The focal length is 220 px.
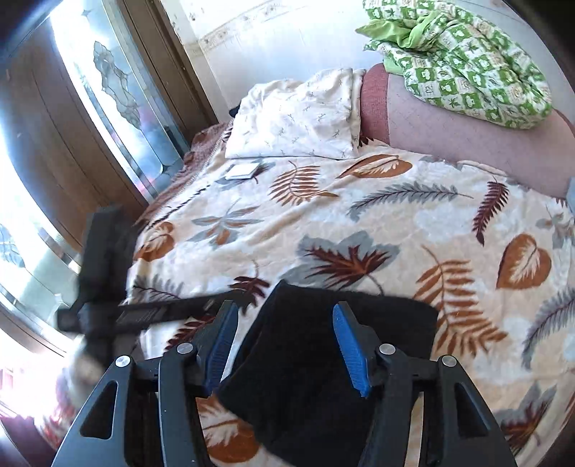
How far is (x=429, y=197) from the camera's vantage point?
34.2 centimetres

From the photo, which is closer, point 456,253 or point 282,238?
point 456,253

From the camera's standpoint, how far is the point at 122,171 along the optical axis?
761 millimetres

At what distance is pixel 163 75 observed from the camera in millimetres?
717

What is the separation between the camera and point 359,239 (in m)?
0.332

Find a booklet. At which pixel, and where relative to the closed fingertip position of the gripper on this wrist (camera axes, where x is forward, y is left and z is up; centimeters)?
(243, 171), offset (42.5, 11.0, 23.6)

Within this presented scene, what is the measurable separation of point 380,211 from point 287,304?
0.237 meters

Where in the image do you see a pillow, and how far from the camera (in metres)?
(298, 115), 0.489 metres

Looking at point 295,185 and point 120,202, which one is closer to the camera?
point 295,185

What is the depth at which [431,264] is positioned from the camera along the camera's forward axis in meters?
0.266

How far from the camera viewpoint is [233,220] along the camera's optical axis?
0.446m

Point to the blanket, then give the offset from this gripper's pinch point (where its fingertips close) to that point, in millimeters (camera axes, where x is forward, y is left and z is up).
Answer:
(359, 222), offset (224, -125, 77)

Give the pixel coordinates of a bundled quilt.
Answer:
[467,64]

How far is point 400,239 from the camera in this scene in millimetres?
308

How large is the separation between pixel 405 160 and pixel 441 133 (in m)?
0.132

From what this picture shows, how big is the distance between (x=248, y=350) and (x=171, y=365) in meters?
0.177

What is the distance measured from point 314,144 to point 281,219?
245mm

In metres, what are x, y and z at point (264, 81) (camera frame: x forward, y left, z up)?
(0.830, 0.095, 0.788)

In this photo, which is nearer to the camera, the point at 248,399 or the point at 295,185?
the point at 248,399

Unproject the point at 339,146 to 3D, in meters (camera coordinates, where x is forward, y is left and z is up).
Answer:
(0.480, -0.133, 0.243)

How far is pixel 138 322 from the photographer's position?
0.117m
